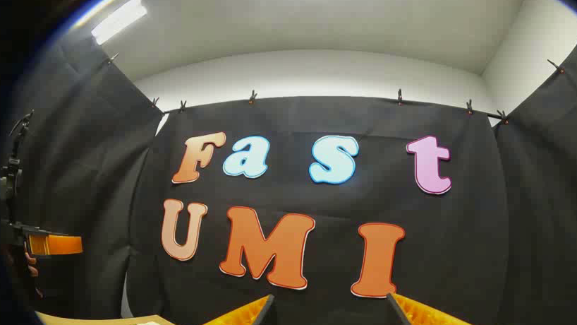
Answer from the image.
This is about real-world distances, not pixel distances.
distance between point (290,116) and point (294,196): 35.1 cm
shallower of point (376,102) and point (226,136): Point (376,102)
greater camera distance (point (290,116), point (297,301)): Point (290,116)
